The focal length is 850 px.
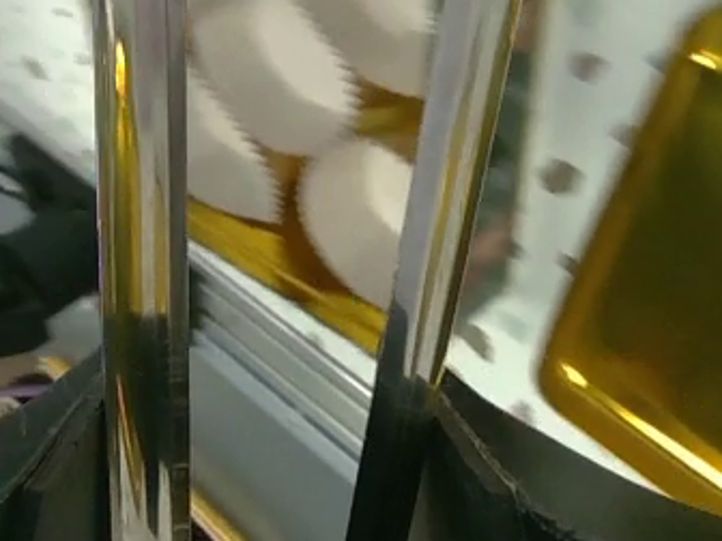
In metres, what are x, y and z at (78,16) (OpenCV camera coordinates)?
(-0.153, -0.138, 0.441)

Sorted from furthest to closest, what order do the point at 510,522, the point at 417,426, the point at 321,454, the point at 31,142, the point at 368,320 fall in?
the point at 31,142 > the point at 321,454 > the point at 368,320 > the point at 417,426 > the point at 510,522

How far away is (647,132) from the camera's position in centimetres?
24.4

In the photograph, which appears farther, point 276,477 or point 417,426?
point 276,477

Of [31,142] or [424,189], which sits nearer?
[424,189]

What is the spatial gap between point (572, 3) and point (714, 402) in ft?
0.456

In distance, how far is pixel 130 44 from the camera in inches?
3.16

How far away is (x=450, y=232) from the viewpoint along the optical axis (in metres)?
0.087

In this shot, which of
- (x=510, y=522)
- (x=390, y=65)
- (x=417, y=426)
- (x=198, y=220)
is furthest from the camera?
(x=198, y=220)

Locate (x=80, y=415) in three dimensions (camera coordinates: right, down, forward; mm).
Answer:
(-34, 17, 99)

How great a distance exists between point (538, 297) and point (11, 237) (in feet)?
1.143

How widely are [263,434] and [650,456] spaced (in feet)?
0.967

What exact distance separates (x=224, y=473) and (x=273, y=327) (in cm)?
22.4

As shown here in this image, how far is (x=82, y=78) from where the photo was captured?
1.557 feet

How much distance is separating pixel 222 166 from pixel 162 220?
28.0 cm

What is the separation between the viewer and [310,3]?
273 mm

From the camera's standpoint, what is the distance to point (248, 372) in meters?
0.520

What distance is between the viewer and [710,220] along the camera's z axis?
0.255 metres

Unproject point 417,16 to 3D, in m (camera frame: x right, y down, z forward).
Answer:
(0.016, -0.075, 0.250)

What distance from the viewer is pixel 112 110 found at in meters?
0.083

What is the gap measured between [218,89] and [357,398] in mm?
192

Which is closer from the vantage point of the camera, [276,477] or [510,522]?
[510,522]

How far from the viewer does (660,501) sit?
3.13 inches
